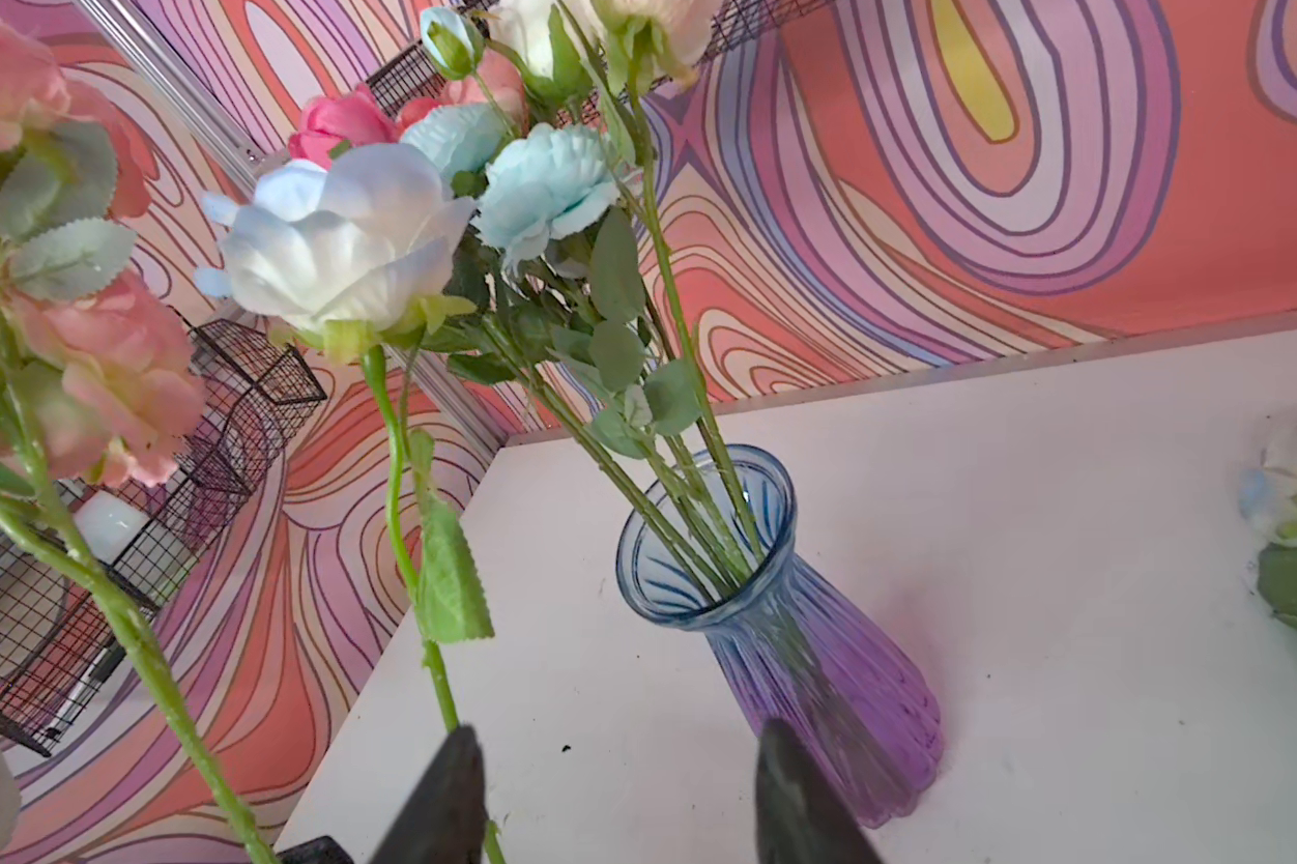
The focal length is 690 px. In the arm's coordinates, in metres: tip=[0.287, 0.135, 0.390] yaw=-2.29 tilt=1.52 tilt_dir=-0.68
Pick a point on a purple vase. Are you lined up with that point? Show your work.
Purple vase: at (815, 667)
Going straight down, the gripper lands: below the image
Error right in the image ≈ -0.024 m
Error up in the image ≈ 0.179 m
Image right, in the arm's axes = (cos(yaw), sin(yaw)) = (cos(-2.29), sin(-2.29)) = (-0.659, -0.752)
Image up, in the arm's axes = (-sin(yaw), cos(yaw)) = (0.752, -0.659)
Move = error right × image right + error up × image up = -0.024 × (-0.659, -0.752) + 0.179 × (0.752, -0.659) = (0.150, -0.100) m
Goal = tip + move = (0.287, 0.135) + (0.150, -0.100) = (0.437, 0.035) m
Distance to move = √(0.150² + (-0.100)²) = 0.180 m
Lined up (within 0.02 m)? 0.180 ≥ 0.02, so no
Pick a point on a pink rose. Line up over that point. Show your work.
Pink rose: at (339, 119)
Going straight down, the gripper lands: below the image
Error right in the image ≈ -0.100 m
Error up in the image ≈ 0.293 m
Image right, in the arm's axes = (cos(yaw), sin(yaw)) = (cos(-2.29), sin(-2.29)) = (-0.659, -0.752)
Image up, in the arm's axes = (-sin(yaw), cos(yaw)) = (0.752, -0.659)
Move = error right × image right + error up × image up = -0.100 × (-0.659, -0.752) + 0.293 × (0.752, -0.659) = (0.286, -0.118) m
Goal = tip + move = (0.287, 0.135) + (0.286, -0.118) = (0.573, 0.017) m
Distance to move = √(0.286² + (-0.118)²) = 0.309 m
Lined up before moving (within 0.02 m)? 0.309 ≥ 0.02, so no
